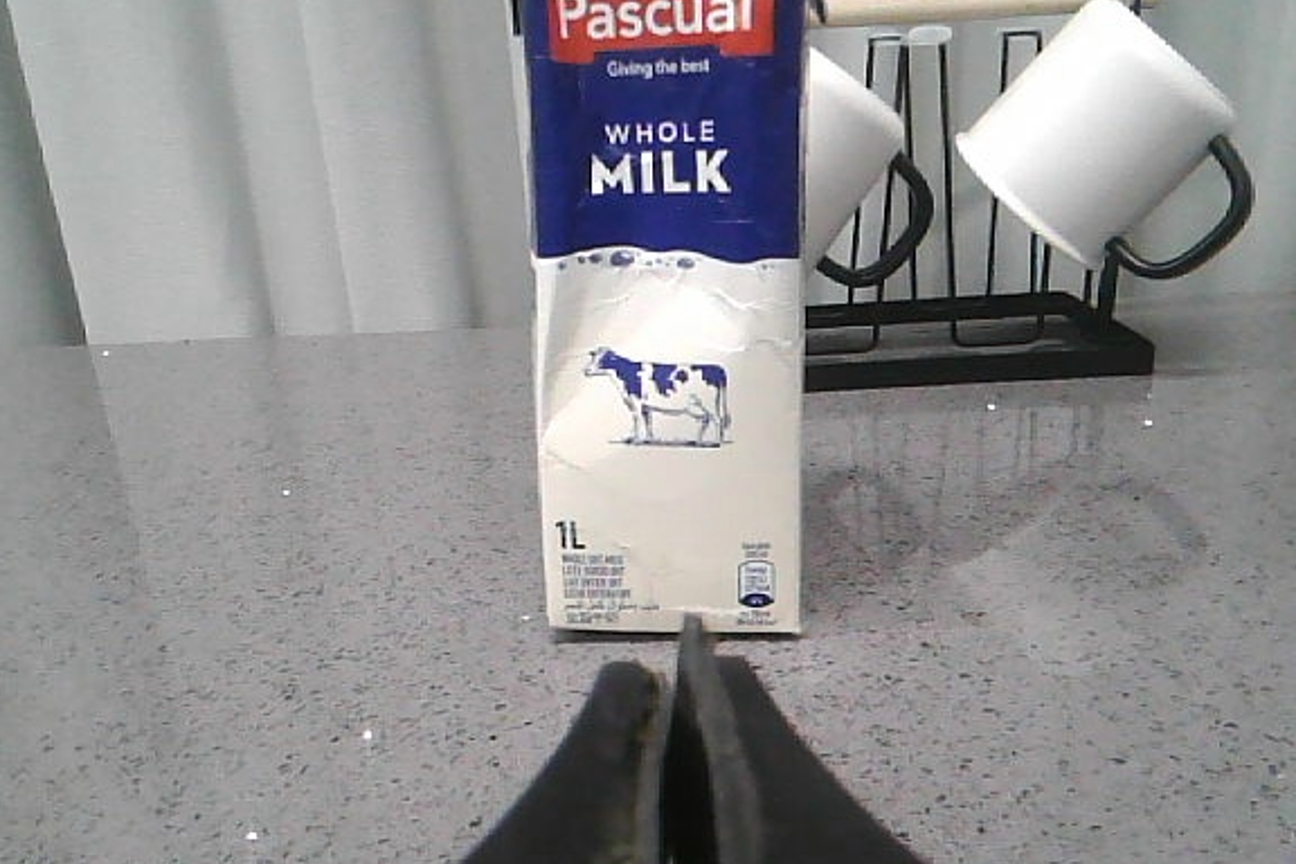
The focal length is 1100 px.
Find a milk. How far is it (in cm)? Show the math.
Pixel: (662, 91)
Opposite edges: (536, 311), (802, 311)
Span in the image = 802 - 536 = 266 px
Physical span ~ 6.9 cm
Depth = focal length * physical span / span in the image = 1100 * 6.9 / 266 = 28.5 cm
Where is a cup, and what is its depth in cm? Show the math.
Pixel: (1108, 120)
Opposite edges: (1028, 66), (1216, 250)
Span in the image = sqrt((1216 - 1028)**2 + (250 - 66)**2) = 263 px
Physical span ~ 11.7 cm
Depth = focal length * physical span / span in the image = 1100 * 11.7 / 263 = 48.9 cm
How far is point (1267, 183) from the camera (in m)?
0.69
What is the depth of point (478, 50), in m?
0.67
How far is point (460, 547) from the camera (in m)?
0.39
